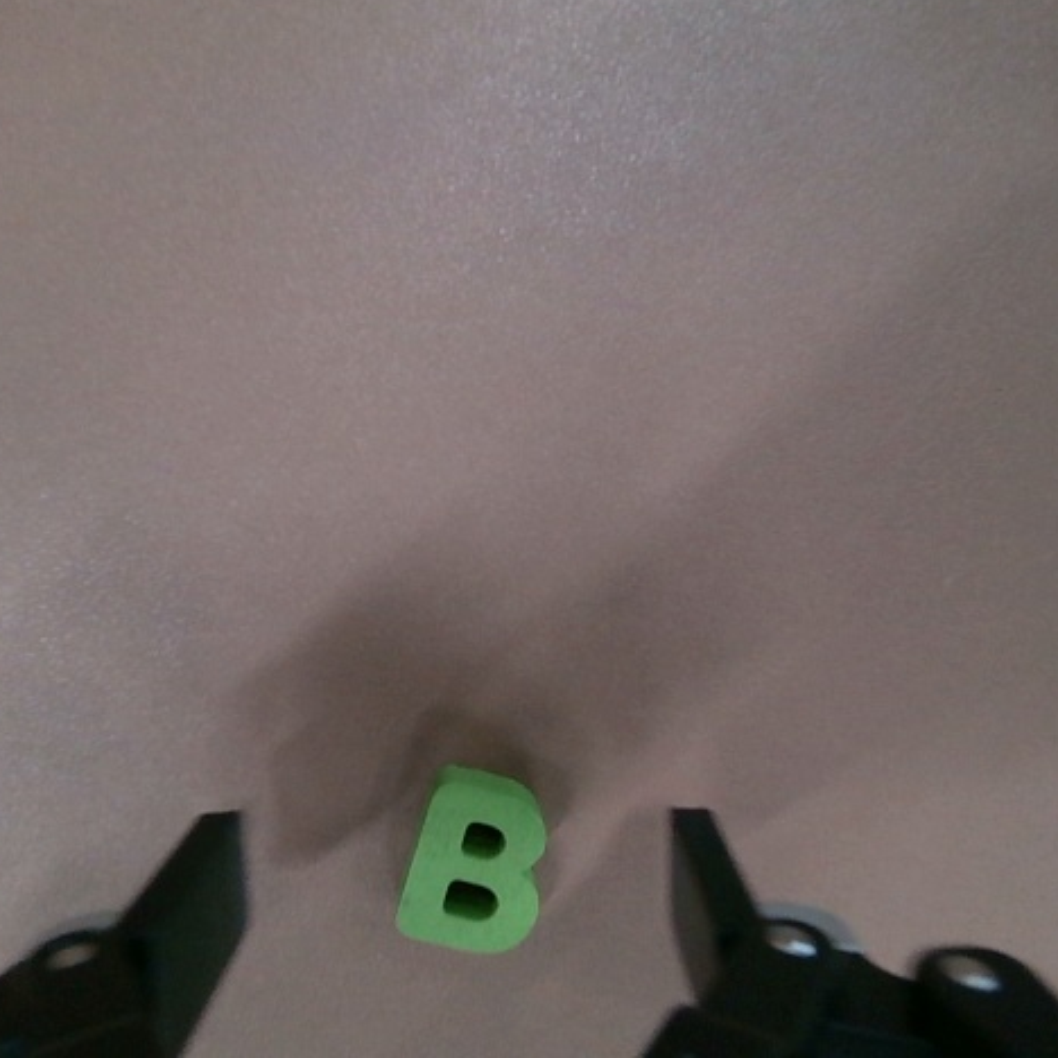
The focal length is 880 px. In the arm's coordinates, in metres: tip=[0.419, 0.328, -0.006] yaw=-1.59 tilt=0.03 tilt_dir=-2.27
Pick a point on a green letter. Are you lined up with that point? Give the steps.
Green letter: pixel (471, 898)
Spot straight below the gripper: (456, 837)
Gap right in the picture ≈ 0.002 m
Gap up in the picture ≈ -0.012 m
Picture right, in the arm's axes = (cos(yaw), sin(yaw)) = (cos(-1.59), sin(-1.59)) = (-0.019, -1.000)
Picture up, in the arm's axes = (-sin(yaw), cos(yaw)) = (1.000, -0.019)
Move = gap right · picture right + gap up · picture up = 0.002 · (-0.019, -1.000) + (-0.012) · (1.000, -0.019) = (-0.012, -0.002) m
Target = tip + move = (0.419, 0.328) + (-0.012, -0.002) = (0.407, 0.326) m
Length of the move = √((-0.012)² + (-0.002)²) = 0.012 m
Lined up (within 0.02 m)? 0.012 < 0.02, so yes
